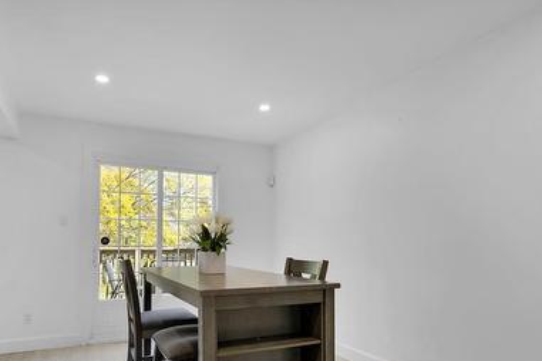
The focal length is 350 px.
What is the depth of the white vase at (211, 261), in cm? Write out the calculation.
Opposite edges: (197, 262), (226, 262)
Real size: about 20.1 cm
Size in pixels = 226 - 197 = 29 px
Depth = focal length * real size / size in pixels = 350 * 20.1 / 29 = 242.6 cm
